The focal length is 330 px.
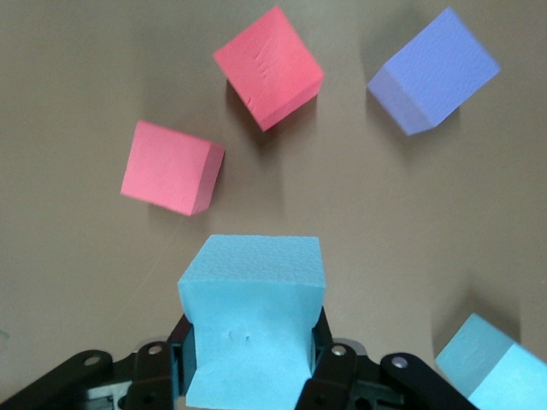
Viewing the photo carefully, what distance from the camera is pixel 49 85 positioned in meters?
0.31

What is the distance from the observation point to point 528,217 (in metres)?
0.31

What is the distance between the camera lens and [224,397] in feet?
0.47

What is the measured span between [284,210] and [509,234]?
0.21 meters

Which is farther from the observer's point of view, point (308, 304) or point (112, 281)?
point (112, 281)

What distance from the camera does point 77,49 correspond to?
30.6cm

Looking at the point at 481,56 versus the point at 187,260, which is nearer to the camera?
the point at 481,56

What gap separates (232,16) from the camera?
29.7 cm

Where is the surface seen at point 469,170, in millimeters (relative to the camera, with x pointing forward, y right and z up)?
(304, 179, 35)

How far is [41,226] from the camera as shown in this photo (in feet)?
1.07

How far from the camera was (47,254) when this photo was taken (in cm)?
33.1

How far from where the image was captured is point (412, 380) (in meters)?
0.10

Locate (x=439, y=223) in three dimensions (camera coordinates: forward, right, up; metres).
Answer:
(0.311, 0.154, -0.014)

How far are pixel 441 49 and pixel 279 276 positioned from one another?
0.21 metres

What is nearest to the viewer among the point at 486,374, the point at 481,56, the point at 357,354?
the point at 357,354

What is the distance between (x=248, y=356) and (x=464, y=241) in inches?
10.18

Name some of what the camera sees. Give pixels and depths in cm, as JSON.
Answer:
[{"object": "red block", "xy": [269, 79], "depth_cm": 24.5}, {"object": "purple block", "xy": [433, 81], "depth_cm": 23.9}, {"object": "light blue block", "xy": [254, 320], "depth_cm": 13.8}]

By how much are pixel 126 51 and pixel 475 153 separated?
33.6cm
